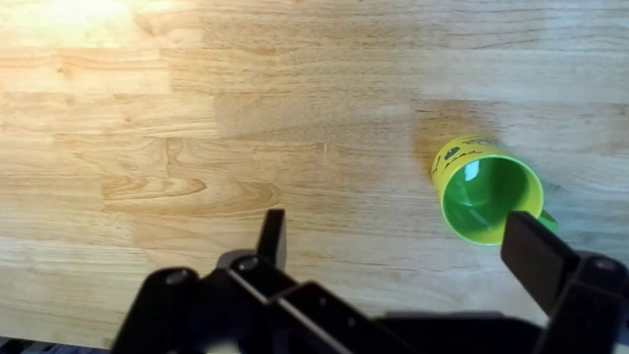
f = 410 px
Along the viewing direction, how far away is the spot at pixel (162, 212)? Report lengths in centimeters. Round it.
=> 52
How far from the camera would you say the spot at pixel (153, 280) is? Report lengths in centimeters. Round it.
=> 11
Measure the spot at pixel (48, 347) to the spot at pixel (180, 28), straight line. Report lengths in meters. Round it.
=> 1.78
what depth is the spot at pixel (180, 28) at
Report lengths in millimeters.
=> 452
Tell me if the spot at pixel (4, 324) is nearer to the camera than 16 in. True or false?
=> False
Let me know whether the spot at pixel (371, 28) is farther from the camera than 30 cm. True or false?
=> True
